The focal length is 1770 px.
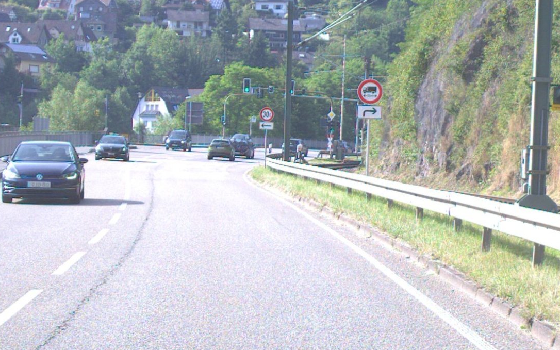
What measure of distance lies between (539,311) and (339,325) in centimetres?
163

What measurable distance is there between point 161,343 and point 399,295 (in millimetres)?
4567

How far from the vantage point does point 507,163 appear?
65.9 meters

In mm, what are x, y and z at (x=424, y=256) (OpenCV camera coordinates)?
(1852, 1041, 22612)

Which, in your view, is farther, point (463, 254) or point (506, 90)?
point (506, 90)

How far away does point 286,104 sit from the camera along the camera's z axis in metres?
73.9

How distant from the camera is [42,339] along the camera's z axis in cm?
1336

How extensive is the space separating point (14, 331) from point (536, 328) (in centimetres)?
410

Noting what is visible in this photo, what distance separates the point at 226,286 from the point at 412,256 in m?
5.07

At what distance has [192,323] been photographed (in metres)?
14.6

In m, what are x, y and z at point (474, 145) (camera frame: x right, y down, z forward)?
(7.79, -1.18, 70.52)

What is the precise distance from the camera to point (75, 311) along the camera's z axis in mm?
15473

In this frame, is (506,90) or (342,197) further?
(506,90)

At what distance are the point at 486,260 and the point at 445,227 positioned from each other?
555cm

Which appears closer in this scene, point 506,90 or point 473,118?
point 506,90

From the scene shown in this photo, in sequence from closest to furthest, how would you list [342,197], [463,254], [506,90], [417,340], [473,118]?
[417,340] → [463,254] → [342,197] → [506,90] → [473,118]

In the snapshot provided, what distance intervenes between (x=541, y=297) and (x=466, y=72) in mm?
59583

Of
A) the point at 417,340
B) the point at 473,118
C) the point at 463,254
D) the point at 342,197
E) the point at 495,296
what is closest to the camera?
the point at 417,340

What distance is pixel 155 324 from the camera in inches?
570

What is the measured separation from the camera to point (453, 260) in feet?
67.3

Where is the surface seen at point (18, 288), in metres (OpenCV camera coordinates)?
(-2.62, 1.14, 17.81)

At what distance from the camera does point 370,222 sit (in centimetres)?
3081

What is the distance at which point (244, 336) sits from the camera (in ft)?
44.7
